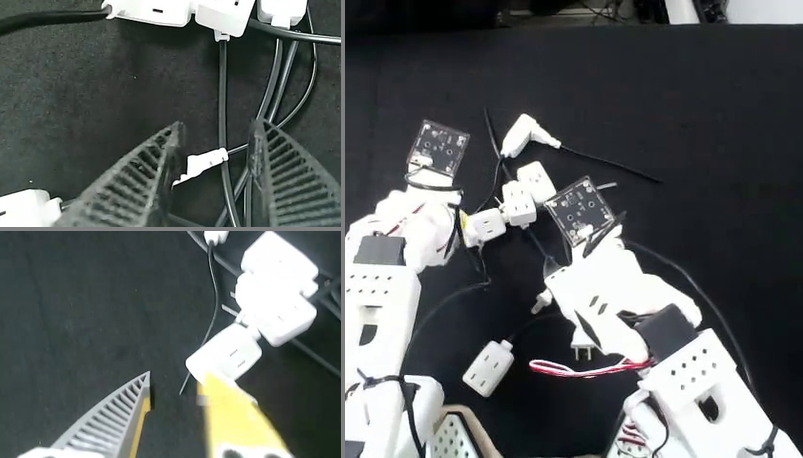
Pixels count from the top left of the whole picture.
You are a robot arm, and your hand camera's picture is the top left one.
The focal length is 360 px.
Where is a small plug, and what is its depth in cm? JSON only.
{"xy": [199, 166], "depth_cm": 19.5}
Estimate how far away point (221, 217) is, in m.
0.199
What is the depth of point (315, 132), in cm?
21.5
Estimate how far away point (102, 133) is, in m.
0.212
